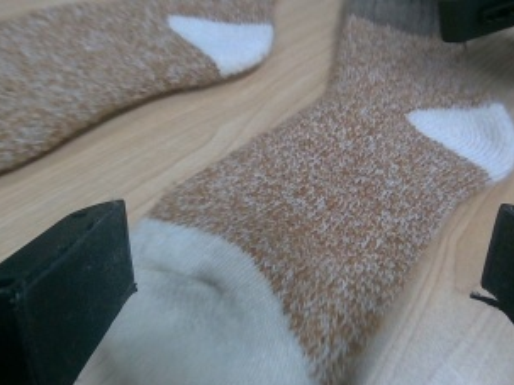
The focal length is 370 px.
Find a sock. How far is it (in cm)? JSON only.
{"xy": [279, 245], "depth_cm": 13.2}
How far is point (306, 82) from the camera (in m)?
0.219
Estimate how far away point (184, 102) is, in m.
0.194
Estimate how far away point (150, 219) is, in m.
0.142
